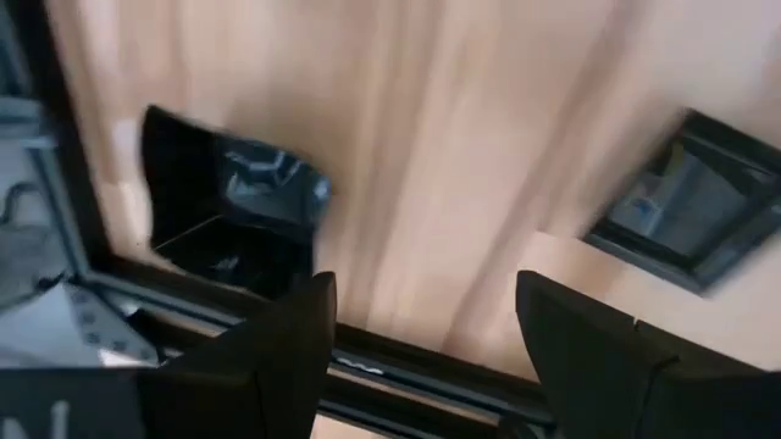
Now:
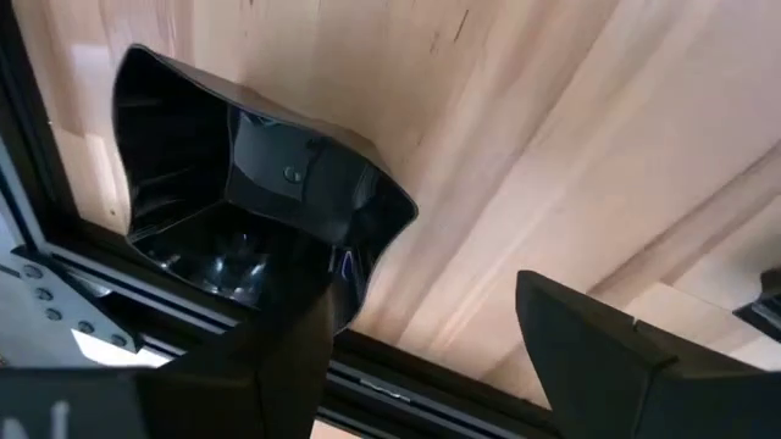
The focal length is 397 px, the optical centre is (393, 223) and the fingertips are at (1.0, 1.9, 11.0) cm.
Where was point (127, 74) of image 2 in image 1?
[147, 129]
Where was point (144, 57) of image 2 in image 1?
[158, 115]
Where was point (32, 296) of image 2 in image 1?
[78, 322]
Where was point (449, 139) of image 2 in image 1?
[361, 151]
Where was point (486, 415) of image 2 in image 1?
[462, 382]
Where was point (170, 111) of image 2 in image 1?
[178, 151]
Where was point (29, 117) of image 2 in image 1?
[82, 176]
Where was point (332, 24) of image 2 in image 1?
[276, 82]
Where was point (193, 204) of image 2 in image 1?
[198, 217]
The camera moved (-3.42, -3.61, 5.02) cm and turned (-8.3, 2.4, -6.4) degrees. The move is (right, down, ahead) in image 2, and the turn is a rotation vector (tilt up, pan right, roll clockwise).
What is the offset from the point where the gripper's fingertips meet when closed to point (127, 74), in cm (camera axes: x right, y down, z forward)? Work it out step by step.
Same point in image 1: (147, 129)
Lens distortion: small
With the camera's turn undone = (147, 129) rotated by (8.3, -2.4, 6.4) degrees = (126, 31)
Disparity in y = 31 - 74 = -43 px
Pixels from centre = 31 - 223 = -192 px
Depth = (focal length * move down - pixels from centre * move ahead) / disparity = (397 * (-3.61) - (-192) * 5.02) / (-43) = (-1433.17 - (-963.84)) / (-43) = -469.33 / (-43) = 10.9 cm
Right of the camera ~ -7.5 cm
Down from the camera ~ -4.1 cm
Offset = (right, down, depth) - fingertips = (-7.5, -4.1, 10.9) - (1.0, 1.9, 11.0) = (-8.5, -6.0, -0.1) cm
Between the fingers? no
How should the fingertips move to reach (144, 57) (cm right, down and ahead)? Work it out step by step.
Same point in image 1: (158, 115)
Lens distortion: small
With the camera's turn undone = (158, 115) rotated by (8.3, -2.4, 6.4) degrees = (138, 17)
Disparity in y = 17 - 57 = -40 px
Pixels from centre = 17 - 223 = -206 px
Depth = (focal length * move down - pixels from centre * move ahead) / disparity = (397 * (-3.61) - (-206) * 5.02) / (-40) = (-1433.17 - (-1034.12)) / (-40) = -399.05 / (-40) = 10.0 cm
Right of the camera = (x - centre x) * depth / focal length = (144 - 393) * 10.0 / 397 = -6.3 cm
Down from the camera = (y - centre y) * depth / focal length = (57 - 223) * 10.0 / 397 = -4.2 cm
Offset = (right, down, depth) - fingertips = (-6.3, -4.2, 10.0) - (1.0, 1.9, 11.0) = (-7.3, -6.1, -1.0) cm
Between the fingers? no
